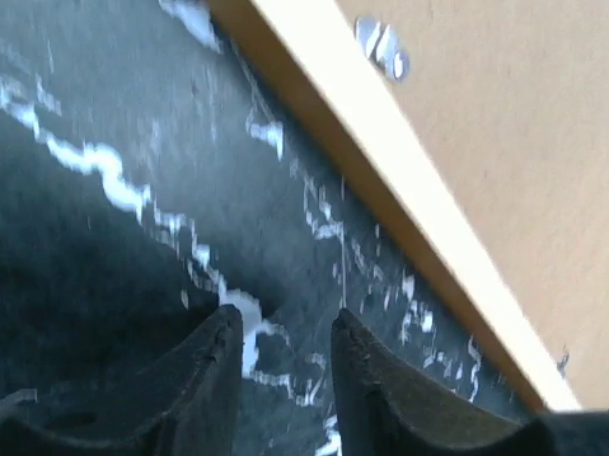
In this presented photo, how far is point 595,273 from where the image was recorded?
11.19 inches

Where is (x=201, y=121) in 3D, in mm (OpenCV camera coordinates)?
(-24, -25, 128)

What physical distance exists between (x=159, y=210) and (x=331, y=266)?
61mm

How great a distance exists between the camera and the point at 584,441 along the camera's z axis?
0.106ft

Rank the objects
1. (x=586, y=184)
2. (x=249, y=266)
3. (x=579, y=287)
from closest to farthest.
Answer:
(x=249, y=266) < (x=586, y=184) < (x=579, y=287)

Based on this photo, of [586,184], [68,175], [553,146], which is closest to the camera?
[68,175]

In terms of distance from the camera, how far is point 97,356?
0.420 feet

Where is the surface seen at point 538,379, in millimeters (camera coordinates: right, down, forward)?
(105, 68, 245)

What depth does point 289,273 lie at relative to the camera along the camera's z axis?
0.158 meters

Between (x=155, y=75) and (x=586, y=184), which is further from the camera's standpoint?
(x=586, y=184)

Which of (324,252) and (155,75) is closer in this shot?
(155,75)

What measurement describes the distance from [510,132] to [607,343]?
0.186 m

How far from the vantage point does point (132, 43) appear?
0.372 feet

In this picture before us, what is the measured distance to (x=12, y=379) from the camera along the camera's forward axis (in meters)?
0.117

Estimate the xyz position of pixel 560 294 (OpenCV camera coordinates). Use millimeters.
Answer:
(123, 32, 265)

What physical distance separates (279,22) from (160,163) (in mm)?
40

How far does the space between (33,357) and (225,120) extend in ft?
0.227

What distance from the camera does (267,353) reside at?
0.162 m

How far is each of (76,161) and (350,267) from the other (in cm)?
9.0

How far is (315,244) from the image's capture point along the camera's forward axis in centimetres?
16.2

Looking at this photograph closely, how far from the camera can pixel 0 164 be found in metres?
0.104

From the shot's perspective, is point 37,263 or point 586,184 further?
point 586,184

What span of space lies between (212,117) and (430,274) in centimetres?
10.1
